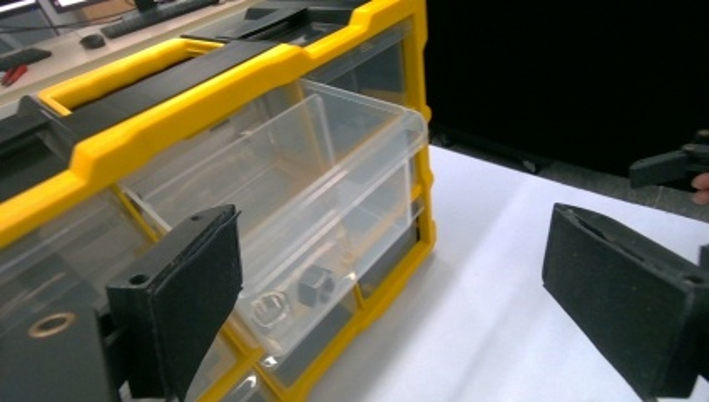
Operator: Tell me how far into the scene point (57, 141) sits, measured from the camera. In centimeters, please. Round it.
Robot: around 18 cm
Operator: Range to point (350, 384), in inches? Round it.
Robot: around 14 in
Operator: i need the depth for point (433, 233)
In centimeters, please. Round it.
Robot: around 45 cm
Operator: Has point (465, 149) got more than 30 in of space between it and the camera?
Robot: yep
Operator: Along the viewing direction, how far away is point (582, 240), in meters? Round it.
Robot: around 0.08 m
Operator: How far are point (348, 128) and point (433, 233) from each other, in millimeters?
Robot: around 273 mm
